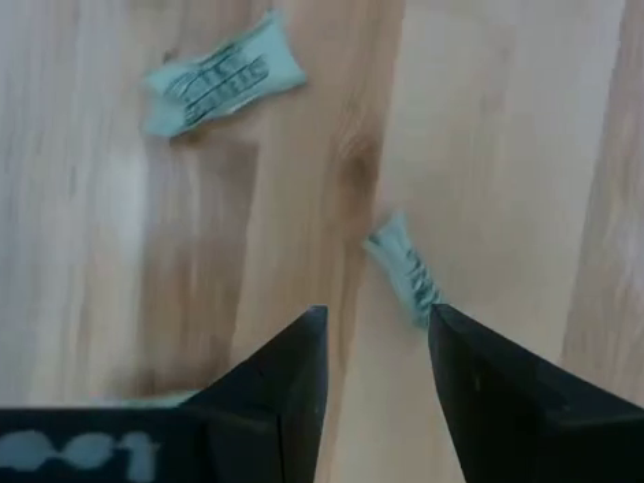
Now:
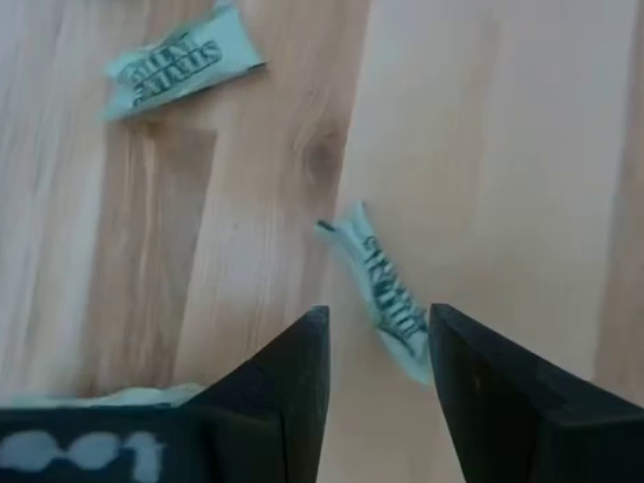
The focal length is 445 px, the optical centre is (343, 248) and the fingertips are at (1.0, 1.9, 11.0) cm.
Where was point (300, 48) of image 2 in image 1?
[337, 63]
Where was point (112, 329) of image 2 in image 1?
[169, 328]
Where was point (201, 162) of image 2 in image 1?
[246, 173]
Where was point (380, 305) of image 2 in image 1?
[418, 308]
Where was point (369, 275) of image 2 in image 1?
[412, 284]
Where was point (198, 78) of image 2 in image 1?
[246, 96]
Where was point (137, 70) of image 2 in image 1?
[188, 88]
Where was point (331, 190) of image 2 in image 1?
[368, 201]
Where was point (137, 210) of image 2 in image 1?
[183, 218]
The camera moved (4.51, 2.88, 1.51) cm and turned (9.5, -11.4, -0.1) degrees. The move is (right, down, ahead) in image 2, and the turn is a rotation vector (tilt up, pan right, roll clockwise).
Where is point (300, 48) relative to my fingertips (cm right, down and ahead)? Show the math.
Match in image 1: (337, 63)
Lens distortion: small
With the camera's turn undone = (337, 63) rotated by (-9.5, 11.4, 0.1) degrees = (425, 143)
Shift in x = 425 - 300 = 125 px
Pixels from centre = 425 - 343 = 82 px
Depth = (focal length * move right - pixels from centre * move ahead) / shift = (445 * 4.51 - 82 * 1.51) / 125 = (2006.95 - 123.82) / 125 = 1883.13 / 125 = 15.1 cm
Right of the camera = (x - centre x) * depth / focal length = (300 - 343) * 15.1 / 445 = -1.5 cm
Down from the camera = (y - centre y) * depth / focal length = (48 - 248) * 15.1 / 445 = -6.8 cm
Offset = (right, down, depth) - fingertips = (-1.5, -6.8, 15.1) - (1.0, 1.9, 11.0) = (-2.5, -8.7, 4.1) cm
Between the fingers? no
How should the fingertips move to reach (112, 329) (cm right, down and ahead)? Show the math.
Match in image 1: (169, 328)
Lens distortion: small
With the camera's turn undone = (169, 328) rotated by (-9.5, 11.4, 0.1) degrees = (260, 400)
Shift in x = 260 - 112 = 148 px
Pixels from centre = 260 - 343 = -83 px
Depth = (focal length * move right - pixels from centre * move ahead) / shift = (445 * 4.51 - (-83) * 1.51) / 148 = (2006.95 - (-125.33)) / 148 = 2132.28 / 148 = 14.4 cm
Right of the camera = (x - centre x) * depth / focal length = (112 - 343) * 14.4 / 445 = -7.5 cm
Down from the camera = (y - centre y) * depth / focal length = (329 - 248) * 14.4 / 445 = 2.6 cm
Offset = (right, down, depth) - fingertips = (-7.5, 2.6, 14.4) - (1.0, 1.9, 11.0) = (-8.5, 0.7, 3.4) cm
Between the fingers? no
